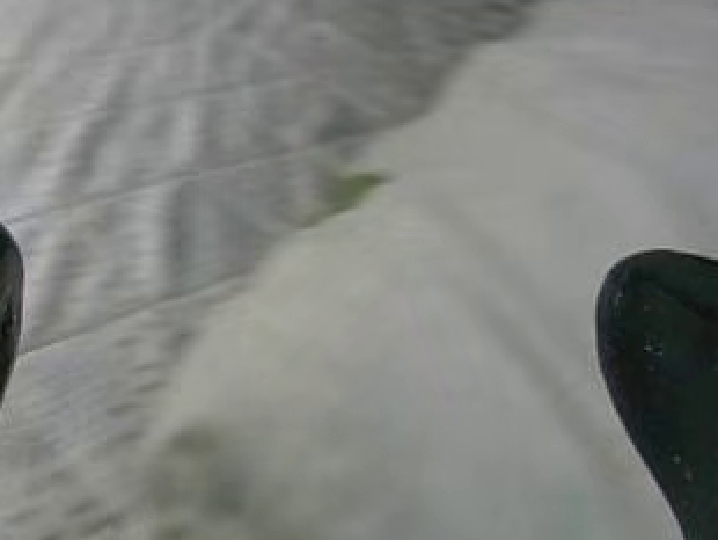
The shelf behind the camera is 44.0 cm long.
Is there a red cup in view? no
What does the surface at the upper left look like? It looks like wrinkled grey fabric with thin lines across it.
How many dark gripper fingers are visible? two
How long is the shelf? 44.0 cm
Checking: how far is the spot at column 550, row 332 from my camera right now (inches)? Roughly 10.8 in from the viewpoint.
